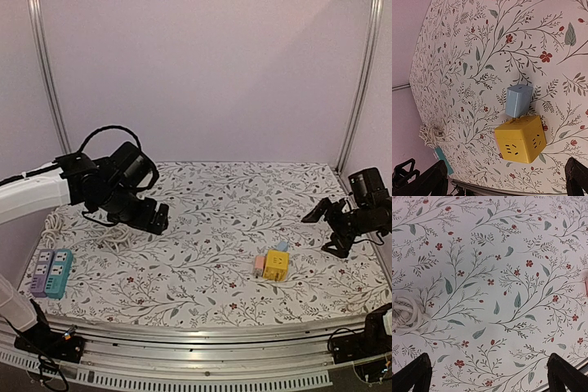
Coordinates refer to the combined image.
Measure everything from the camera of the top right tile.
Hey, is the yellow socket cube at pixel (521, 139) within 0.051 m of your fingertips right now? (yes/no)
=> no
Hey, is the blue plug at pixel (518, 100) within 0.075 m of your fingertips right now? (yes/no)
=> no
